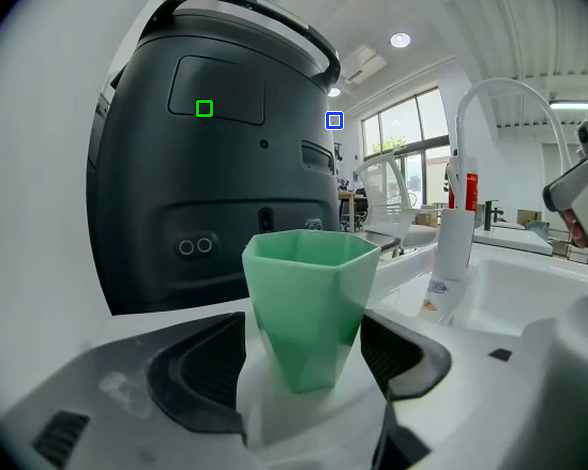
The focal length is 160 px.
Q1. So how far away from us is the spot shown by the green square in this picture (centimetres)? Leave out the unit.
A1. 18.9

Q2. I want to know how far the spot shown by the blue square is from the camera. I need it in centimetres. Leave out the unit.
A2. 561.0

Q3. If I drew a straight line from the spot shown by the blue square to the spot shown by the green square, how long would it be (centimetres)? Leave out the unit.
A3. 723.6

